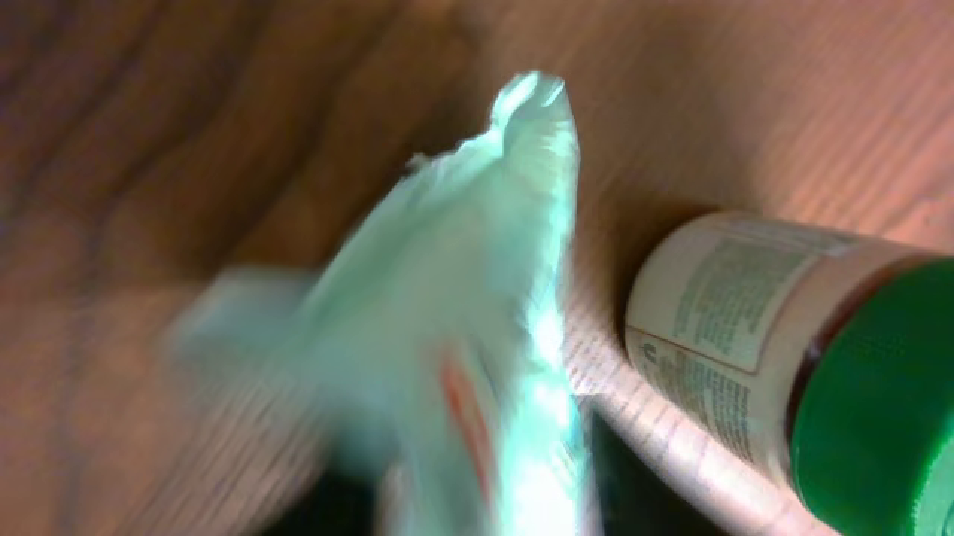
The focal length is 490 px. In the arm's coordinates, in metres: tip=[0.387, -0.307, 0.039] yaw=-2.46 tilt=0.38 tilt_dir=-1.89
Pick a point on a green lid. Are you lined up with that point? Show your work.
Green lid: pixel (872, 439)
Where the gripper would land: (418, 349)
Gap right in the image: about 0.072 m
Gap up in the image: about 0.002 m
Image right, in the arm's axes = (cos(yaw), sin(yaw)) = (cos(-2.46), sin(-2.46)) = (-0.777, -0.630)
Image up, in the arm's axes = (-sin(yaw), cos(yaw)) = (0.630, -0.777)
Move = gap right * image right + gap up * image up = 0.072 * (-0.777, -0.630) + 0.002 * (0.630, -0.777) = (-0.055, -0.047) m
New position = tip + move = (0.387, -0.307) + (-0.055, -0.047) = (0.332, -0.354) m
Length of the move = sqrt((-0.055)^2 + (-0.047)^2) = 0.072 m
Lined up (within 0.02 m)? 0.072 >= 0.02, so no
